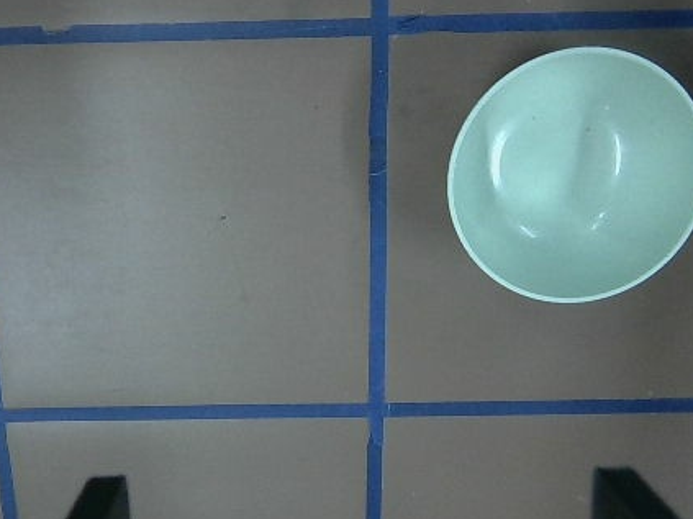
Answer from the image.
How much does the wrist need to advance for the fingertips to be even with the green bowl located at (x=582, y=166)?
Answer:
29.2 cm
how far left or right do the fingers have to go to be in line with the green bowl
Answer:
right by 15.2 cm
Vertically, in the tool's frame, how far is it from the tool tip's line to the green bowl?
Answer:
up by 5.4 cm
